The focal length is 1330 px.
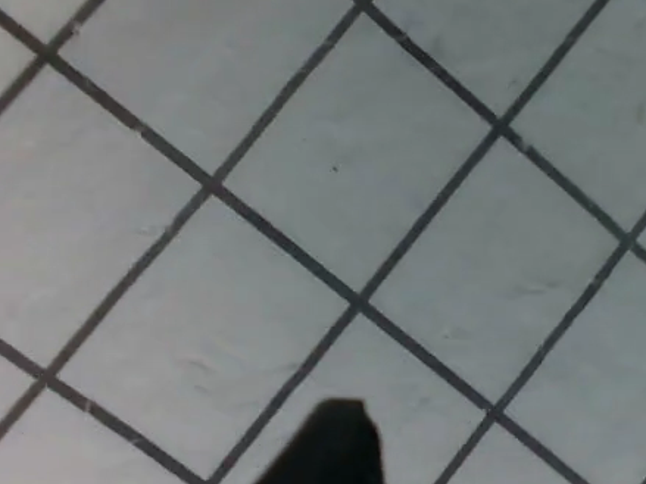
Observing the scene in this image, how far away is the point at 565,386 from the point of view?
0.29 m

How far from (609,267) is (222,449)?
0.296 feet

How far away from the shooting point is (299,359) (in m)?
0.27

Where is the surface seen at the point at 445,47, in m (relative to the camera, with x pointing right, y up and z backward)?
(0.025, 0.040, -0.274)

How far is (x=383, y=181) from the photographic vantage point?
274mm

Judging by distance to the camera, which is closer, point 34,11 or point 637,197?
point 34,11

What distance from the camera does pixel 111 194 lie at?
0.859 ft

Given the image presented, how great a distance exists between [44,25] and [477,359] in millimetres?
110

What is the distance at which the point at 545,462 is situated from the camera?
28.8 centimetres

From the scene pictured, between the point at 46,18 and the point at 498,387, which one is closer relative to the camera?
the point at 46,18

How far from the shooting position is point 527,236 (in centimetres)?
28.2

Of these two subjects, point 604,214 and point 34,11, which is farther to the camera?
point 604,214

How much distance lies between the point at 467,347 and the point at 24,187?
0.309 feet

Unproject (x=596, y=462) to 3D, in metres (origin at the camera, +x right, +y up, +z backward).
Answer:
(0.060, -0.049, -0.291)

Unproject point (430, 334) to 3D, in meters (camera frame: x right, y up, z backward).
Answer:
(0.022, -0.020, -0.279)

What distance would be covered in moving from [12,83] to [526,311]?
11.3cm

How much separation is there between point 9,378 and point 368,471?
0.17 m

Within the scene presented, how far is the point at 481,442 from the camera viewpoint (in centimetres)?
28.4

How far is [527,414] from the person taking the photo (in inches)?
11.27

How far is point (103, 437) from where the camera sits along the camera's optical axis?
0.872 feet
